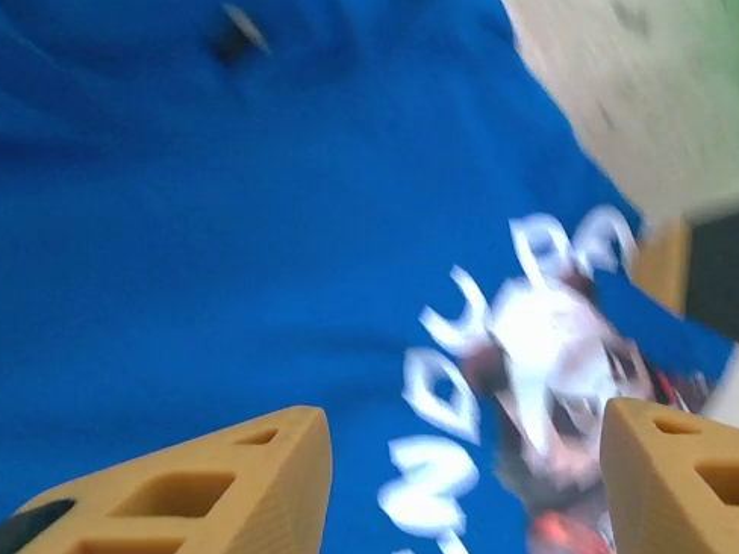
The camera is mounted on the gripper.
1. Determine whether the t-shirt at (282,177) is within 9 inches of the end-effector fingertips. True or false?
true
